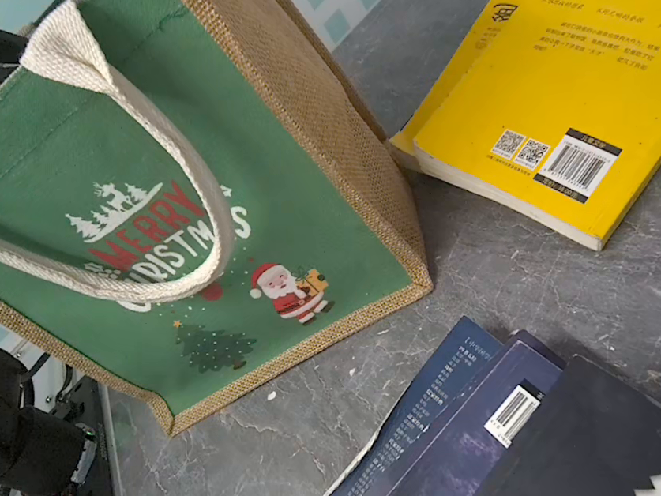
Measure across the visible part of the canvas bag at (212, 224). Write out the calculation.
Real size ≈ 24.0 cm
Edges: (25, 52), (339, 340)
Apparent size = sqrt((339 - 25)^2 + (340 - 52)^2) = 426 px
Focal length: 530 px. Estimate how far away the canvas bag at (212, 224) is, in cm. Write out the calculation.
Depth = focal length * real size / apparent size = 530 * 24.0 / 426 = 29.9 cm
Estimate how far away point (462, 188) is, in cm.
36.5
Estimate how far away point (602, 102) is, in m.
0.324
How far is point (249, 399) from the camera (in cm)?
41.0
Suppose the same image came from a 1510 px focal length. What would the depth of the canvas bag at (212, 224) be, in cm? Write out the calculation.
Depth = focal length * real size / apparent size = 1510 * 24.0 / 426 = 85.1 cm
